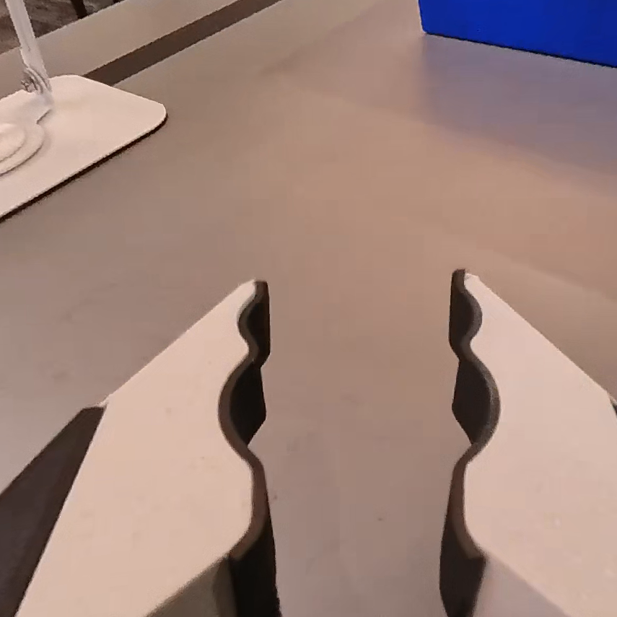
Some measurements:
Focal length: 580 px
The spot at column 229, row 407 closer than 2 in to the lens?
No.
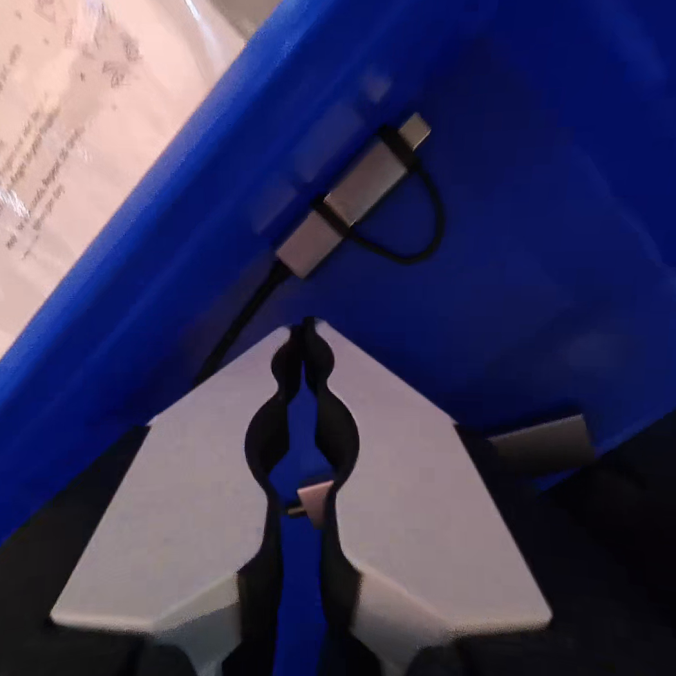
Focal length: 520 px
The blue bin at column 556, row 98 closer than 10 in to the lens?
Yes.
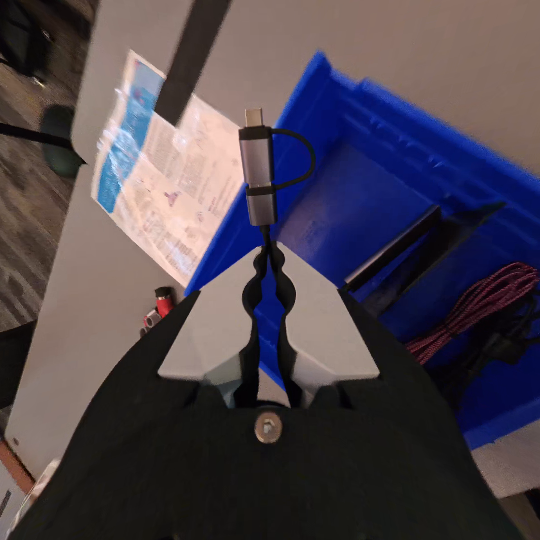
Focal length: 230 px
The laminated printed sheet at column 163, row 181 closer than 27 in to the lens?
Yes.
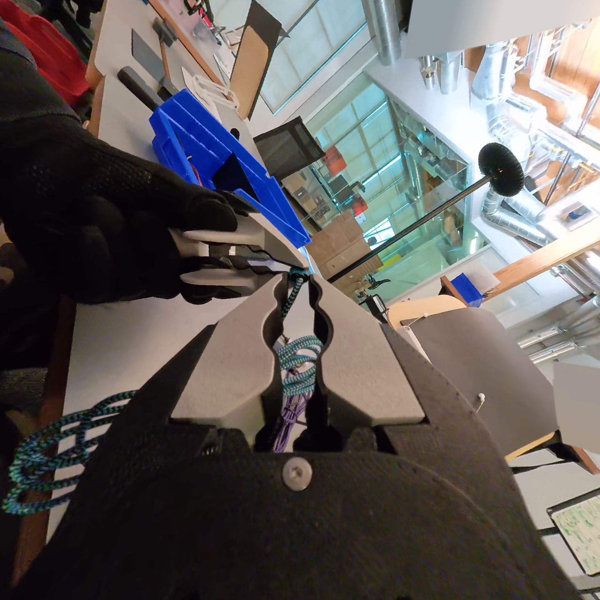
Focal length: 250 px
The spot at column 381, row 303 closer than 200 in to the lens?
Yes.
